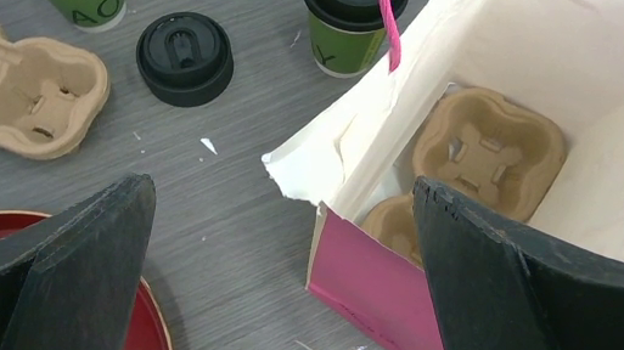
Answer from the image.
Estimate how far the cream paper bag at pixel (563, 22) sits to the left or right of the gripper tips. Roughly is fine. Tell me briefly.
Approximately 17 cm right.
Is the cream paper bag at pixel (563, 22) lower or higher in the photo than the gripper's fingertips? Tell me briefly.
In the photo, the cream paper bag at pixel (563, 22) appears higher than the gripper's fingertips.
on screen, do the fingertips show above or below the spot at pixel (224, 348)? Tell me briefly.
In the 2D image, the fingertips are above the spot at pixel (224, 348).
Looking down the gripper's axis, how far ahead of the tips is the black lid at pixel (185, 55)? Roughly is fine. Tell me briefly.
Something like 25 cm.
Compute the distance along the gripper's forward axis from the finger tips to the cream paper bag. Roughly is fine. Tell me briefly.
15 cm along the approach axis.
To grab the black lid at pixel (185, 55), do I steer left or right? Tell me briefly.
Left.
